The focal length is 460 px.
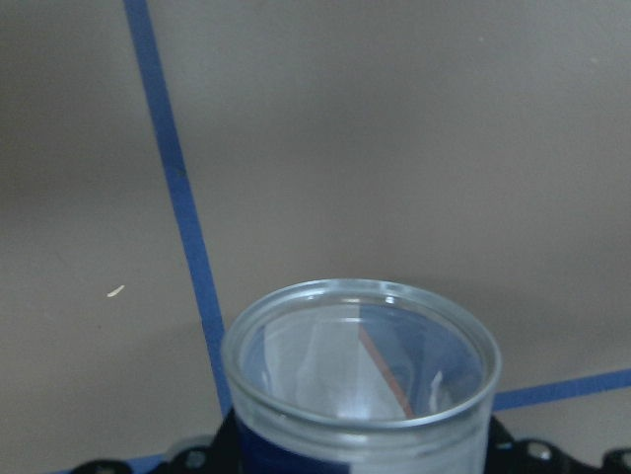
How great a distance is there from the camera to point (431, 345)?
196 mm

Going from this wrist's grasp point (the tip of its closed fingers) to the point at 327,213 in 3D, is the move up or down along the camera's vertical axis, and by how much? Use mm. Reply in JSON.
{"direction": "up", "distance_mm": 69}

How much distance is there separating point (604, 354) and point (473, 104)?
143 mm

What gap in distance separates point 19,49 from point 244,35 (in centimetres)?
9.7

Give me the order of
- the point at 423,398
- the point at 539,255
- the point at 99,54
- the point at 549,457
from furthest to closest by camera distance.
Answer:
1. the point at 539,255
2. the point at 99,54
3. the point at 423,398
4. the point at 549,457

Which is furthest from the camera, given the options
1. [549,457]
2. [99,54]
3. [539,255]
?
[539,255]

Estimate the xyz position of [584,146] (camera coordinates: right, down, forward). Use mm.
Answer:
(126, -43, 215)

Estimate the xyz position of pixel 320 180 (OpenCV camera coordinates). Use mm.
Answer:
(2, -27, 211)

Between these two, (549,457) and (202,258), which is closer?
(549,457)

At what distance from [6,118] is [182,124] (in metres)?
0.077

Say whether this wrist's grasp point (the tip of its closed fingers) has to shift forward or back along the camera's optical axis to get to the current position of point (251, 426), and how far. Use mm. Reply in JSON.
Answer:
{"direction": "back", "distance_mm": 33}

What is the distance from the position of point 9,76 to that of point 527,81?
0.758 feet

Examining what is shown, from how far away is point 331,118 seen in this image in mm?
207

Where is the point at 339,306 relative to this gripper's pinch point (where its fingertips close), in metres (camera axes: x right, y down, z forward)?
(-0.002, -0.028, 0.038)

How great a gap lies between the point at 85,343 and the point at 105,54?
0.435 ft

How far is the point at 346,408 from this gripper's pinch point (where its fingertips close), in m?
0.030

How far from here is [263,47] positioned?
0.201 metres

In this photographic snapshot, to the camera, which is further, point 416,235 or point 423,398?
point 416,235

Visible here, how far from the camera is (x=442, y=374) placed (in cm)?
19.3

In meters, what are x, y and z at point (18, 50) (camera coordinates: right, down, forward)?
(-0.129, -0.081, 0.197)

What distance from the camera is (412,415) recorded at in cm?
18.7

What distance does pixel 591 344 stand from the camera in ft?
0.757

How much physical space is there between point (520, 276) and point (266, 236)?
0.408 ft

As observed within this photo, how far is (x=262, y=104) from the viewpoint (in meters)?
0.205

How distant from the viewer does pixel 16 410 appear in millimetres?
222

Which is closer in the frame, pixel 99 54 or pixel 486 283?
pixel 99 54

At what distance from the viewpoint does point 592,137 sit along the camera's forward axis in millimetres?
214
